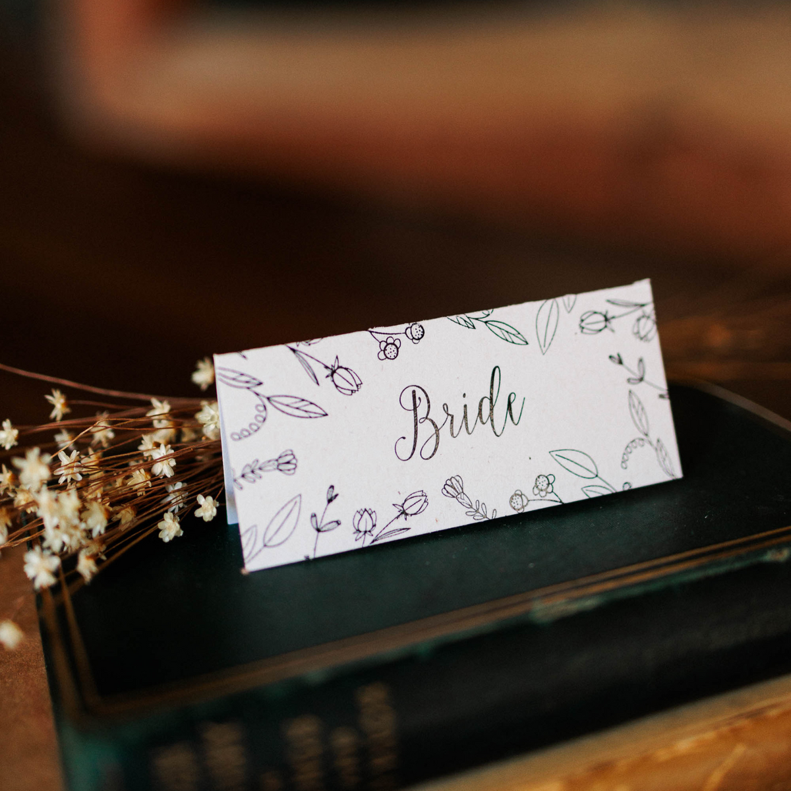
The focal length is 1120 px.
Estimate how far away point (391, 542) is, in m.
0.219
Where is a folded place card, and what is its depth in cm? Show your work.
Pixel: (442, 422)
Opposite edges: (227, 467), (664, 378)
Span in pixels = √((664 − 227)² + (467 − 378)²) = 446 px
Actual span ≈ 8.7 cm
Depth = focal length × actual span / span in pixels = 1120 × 8.7 / 446 = 21.8 cm
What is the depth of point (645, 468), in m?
0.234
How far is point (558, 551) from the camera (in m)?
0.214
